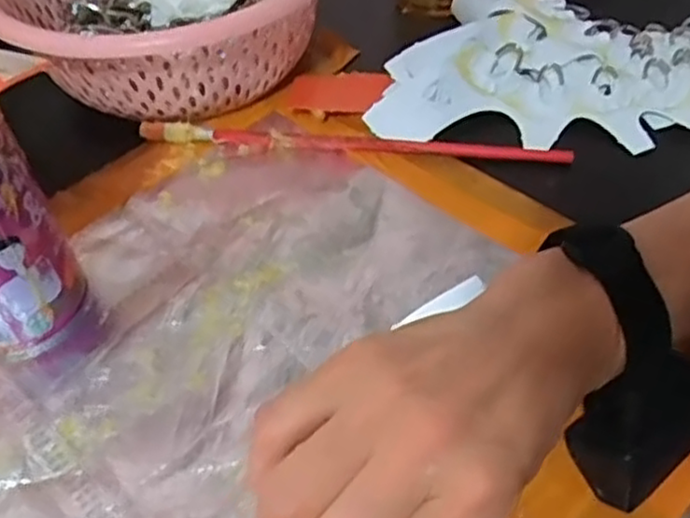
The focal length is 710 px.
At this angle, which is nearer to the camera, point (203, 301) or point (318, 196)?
point (203, 301)

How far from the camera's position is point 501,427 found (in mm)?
219

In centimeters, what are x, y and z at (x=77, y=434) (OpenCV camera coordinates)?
(-11.5, 7.6, 31.9)

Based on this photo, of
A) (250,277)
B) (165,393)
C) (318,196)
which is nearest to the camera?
(165,393)

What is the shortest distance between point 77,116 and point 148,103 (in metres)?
0.065

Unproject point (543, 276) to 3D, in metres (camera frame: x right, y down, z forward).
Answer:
(0.077, 0.007, 0.272)

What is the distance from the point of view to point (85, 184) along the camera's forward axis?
439 mm

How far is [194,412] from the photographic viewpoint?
32.4cm

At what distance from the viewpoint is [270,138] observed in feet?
1.459

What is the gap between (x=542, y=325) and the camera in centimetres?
26.0

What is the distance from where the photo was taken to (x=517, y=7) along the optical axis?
0.482 meters

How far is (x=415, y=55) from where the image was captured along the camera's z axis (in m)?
0.458

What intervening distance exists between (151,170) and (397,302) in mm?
180

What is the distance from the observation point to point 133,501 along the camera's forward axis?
0.297 meters

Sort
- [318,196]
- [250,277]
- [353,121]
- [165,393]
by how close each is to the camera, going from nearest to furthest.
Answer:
[165,393] < [250,277] < [318,196] < [353,121]

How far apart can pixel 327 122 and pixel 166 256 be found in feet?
0.459

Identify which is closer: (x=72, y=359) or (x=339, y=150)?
(x=72, y=359)

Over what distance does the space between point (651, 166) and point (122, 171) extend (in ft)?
1.052

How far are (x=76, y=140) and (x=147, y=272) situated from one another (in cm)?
13.5

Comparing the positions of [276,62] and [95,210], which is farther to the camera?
[276,62]

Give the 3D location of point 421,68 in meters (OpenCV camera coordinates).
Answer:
(0.050, -0.123, 0.455)

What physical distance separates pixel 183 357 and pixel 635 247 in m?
0.209

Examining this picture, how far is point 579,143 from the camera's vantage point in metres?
0.431
